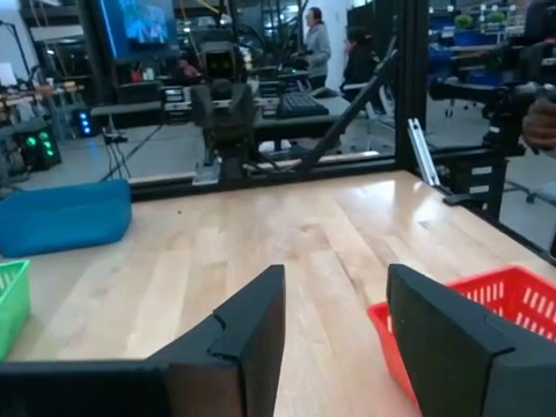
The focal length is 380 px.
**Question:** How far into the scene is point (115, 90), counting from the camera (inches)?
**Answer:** It's roughly 42.4in from the lens.

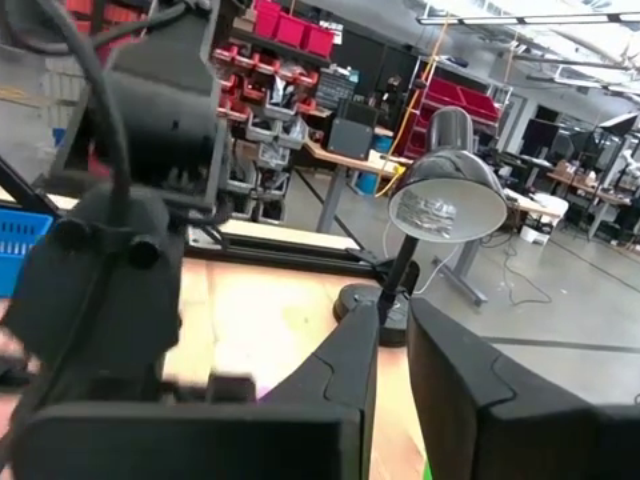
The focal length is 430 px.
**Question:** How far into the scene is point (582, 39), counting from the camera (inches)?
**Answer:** It's roughly 193.3in from the lens.

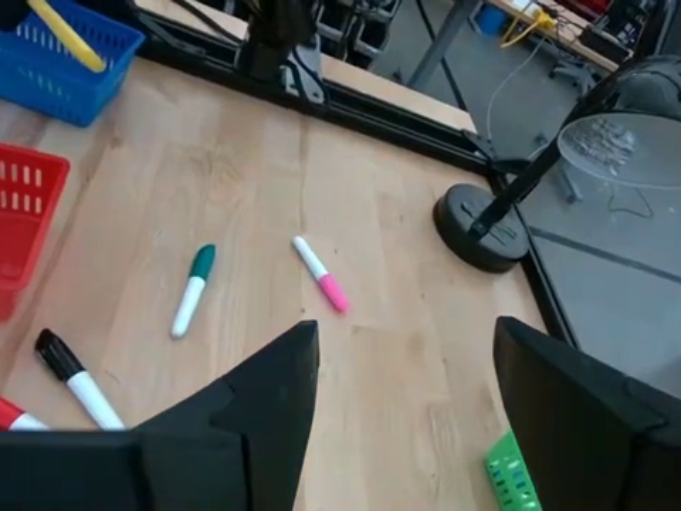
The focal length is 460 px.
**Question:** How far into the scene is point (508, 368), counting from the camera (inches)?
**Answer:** It's roughly 3.7in from the lens.

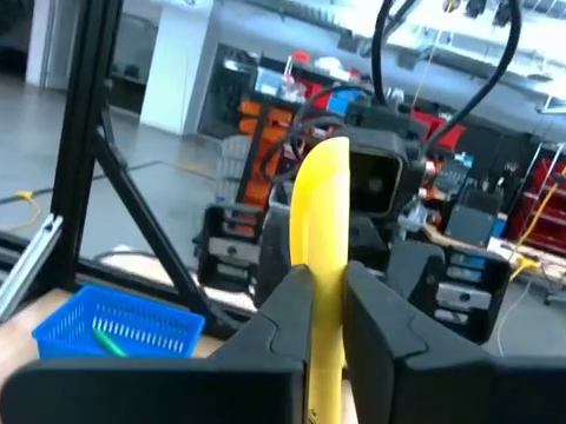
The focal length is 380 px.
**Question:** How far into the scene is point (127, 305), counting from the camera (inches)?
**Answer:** It's roughly 18.7in from the lens.

